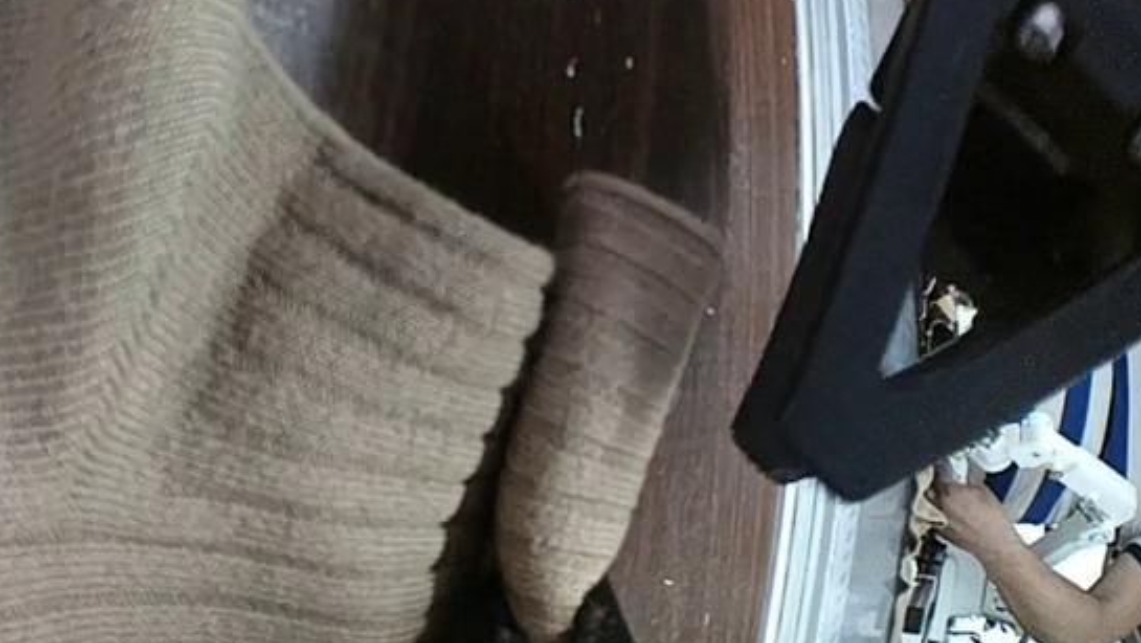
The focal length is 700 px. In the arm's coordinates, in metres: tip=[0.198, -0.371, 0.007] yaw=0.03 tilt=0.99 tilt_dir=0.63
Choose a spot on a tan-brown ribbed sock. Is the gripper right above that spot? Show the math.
Tan-brown ribbed sock: at (639, 262)
Spot straight below the gripper: (498, 590)
Gap right in the picture ≈ 0.001 m
Gap up in the picture ≈ 0.050 m
Picture right, in the arm's axes = (cos(yaw), sin(yaw)) = (cos(0.03), sin(0.03)) = (1.000, 0.030)
Picture up, in the arm's axes = (-sin(yaw), cos(yaw)) = (-0.030, 1.000)
Move = gap right × picture right + gap up × picture up = 0.001 × (1.000, 0.030) + 0.050 × (-0.030, 1.000) = (-0.001, 0.050) m
Target = tip + move = (0.198, -0.371) + (-0.001, 0.050) = (0.197, -0.321) m
Length of the move = √((-0.001)² + 0.050²) = 0.050 m
Lined up (within 0.02 m)? 0.050 ≥ 0.02, so no
